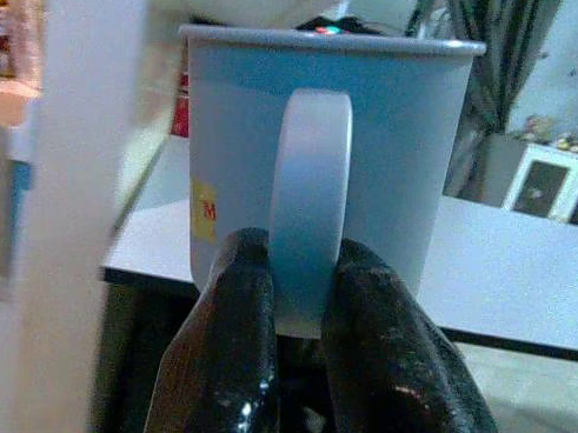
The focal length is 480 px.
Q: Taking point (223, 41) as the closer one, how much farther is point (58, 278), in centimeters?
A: 40.5 centimeters
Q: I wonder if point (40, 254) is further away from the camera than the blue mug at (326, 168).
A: Yes
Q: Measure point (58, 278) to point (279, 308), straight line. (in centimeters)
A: 49.7 centimeters
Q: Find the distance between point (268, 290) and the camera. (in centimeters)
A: 7.4 centimeters
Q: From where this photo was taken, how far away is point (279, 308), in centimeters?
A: 8.7 centimeters
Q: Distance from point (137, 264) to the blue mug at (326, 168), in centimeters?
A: 33.9 centimeters
